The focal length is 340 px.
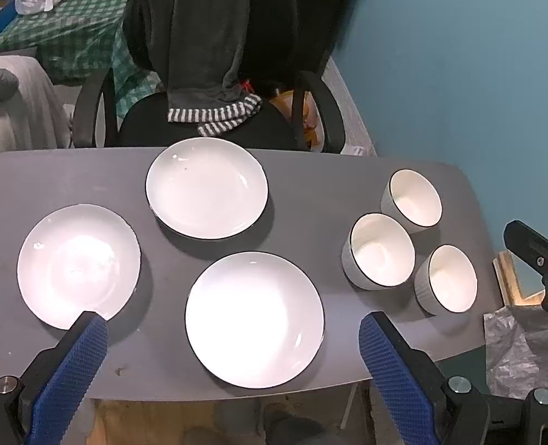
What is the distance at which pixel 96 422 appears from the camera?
801 millimetres

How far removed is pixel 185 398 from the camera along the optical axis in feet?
1.260

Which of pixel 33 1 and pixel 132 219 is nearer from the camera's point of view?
pixel 132 219

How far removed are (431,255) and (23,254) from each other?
62.2 cm

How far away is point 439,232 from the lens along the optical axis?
0.608 meters

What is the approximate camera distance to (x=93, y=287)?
406 mm

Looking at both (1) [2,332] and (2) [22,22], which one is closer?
(1) [2,332]

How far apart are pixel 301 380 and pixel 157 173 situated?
361mm

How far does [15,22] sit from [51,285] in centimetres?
149.0

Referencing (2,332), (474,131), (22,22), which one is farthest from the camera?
(22,22)

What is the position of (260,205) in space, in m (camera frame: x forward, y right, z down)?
(0.492, -0.020, -0.025)

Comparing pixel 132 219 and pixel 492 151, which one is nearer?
pixel 132 219

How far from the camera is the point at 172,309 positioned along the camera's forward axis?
433 millimetres

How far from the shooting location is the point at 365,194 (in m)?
0.601

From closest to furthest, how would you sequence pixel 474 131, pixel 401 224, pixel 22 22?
pixel 401 224 → pixel 474 131 → pixel 22 22

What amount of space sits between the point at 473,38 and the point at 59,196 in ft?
3.119

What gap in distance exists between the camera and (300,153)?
0.606 meters

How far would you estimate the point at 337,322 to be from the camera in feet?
1.572

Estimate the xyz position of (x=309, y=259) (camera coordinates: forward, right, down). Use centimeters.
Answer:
(51.5, 5.5, 5.7)

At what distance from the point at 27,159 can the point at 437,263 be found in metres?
0.742

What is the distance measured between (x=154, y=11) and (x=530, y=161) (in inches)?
35.77

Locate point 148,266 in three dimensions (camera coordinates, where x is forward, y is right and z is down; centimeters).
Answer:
(45.1, -17.7, 6.4)

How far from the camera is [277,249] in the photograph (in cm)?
51.0
